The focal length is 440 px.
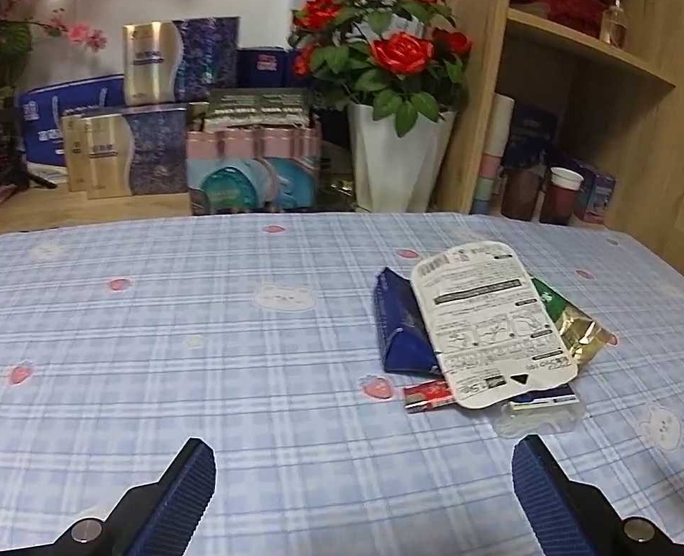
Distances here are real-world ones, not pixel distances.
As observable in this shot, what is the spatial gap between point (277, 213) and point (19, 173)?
26.26 inches

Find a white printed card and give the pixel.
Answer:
(489, 321)

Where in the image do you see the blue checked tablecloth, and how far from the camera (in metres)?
(220, 390), 0.332 metres

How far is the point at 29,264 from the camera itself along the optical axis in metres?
0.478

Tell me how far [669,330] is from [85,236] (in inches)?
32.32

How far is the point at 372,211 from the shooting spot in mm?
744

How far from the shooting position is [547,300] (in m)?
0.369

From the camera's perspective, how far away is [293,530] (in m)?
0.234

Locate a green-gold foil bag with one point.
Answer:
[570,330]

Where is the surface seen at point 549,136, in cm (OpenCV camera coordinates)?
(49.6, -35.5, 94.7)

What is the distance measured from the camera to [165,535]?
0.244 ft

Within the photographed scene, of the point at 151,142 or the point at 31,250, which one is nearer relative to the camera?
the point at 31,250

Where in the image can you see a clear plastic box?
(541, 411)

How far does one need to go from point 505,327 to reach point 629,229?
2.208ft

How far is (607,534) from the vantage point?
6.2 cm

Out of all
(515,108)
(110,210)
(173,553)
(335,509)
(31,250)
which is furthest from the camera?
(515,108)

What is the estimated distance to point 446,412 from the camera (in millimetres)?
332

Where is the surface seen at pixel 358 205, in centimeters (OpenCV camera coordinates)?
(2.8, -12.9, 77.0)

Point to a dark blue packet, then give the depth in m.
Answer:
(398, 321), 0.367 m

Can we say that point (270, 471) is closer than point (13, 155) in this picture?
Yes

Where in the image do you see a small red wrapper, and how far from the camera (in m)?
[428,395], 0.325 m

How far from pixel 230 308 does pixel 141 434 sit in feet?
0.565

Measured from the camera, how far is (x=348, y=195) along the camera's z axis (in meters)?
0.801
